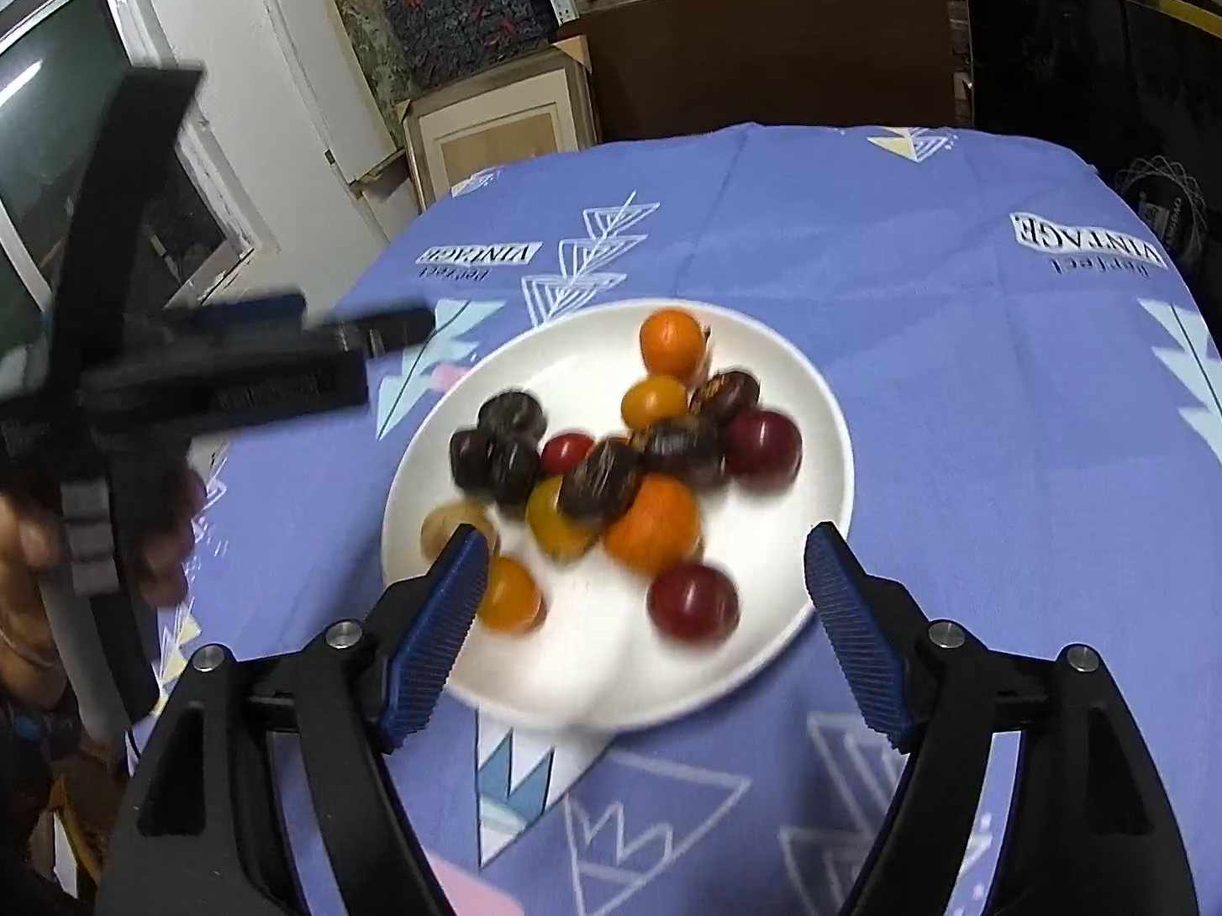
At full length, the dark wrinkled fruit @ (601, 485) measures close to 4 centimetres.
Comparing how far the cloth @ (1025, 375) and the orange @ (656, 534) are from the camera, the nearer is the orange.
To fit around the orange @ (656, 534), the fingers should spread 4 centimetres.
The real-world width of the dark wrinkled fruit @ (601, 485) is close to 3 centimetres.
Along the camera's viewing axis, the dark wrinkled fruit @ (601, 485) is 22 centimetres out.
